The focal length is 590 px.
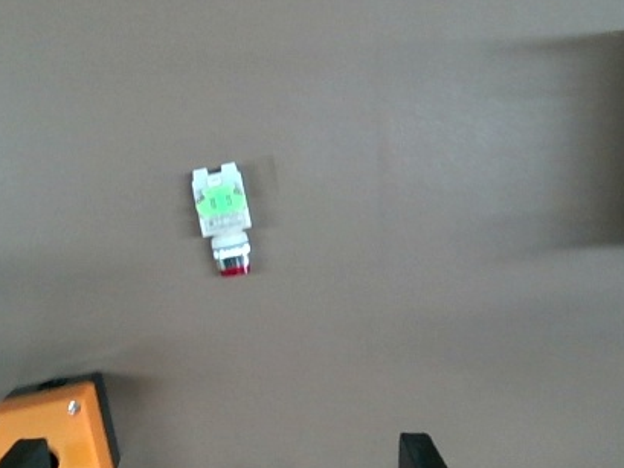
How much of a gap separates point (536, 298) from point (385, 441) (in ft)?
0.56

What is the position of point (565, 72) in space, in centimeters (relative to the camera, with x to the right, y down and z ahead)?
(20.2, -13.0, 48.8)

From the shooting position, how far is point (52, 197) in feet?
1.41

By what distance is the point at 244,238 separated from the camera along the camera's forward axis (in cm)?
43.6

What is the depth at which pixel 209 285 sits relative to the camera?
17.92 inches

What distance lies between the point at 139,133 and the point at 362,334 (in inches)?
9.23

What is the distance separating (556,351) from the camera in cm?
50.6

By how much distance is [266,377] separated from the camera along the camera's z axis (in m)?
0.47

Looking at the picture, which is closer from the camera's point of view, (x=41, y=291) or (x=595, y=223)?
(x=41, y=291)

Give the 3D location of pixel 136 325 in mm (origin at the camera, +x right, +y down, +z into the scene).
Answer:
(-136, 71, 448)

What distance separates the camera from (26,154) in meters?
0.42

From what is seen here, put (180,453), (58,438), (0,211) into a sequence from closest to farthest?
(58,438) → (0,211) → (180,453)

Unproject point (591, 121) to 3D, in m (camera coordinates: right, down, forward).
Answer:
(0.225, -0.092, 0.495)

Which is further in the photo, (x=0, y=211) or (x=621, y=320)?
(x=621, y=320)

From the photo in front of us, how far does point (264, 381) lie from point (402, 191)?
7.31 inches

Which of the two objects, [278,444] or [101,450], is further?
[278,444]

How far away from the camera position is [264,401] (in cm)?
46.9

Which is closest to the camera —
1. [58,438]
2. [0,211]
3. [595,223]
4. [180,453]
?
[58,438]

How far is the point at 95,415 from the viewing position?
404mm

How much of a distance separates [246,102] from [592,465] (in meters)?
0.42

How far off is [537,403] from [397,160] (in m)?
0.23

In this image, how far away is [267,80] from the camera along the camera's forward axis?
450mm

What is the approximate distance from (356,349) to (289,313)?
6.2 centimetres
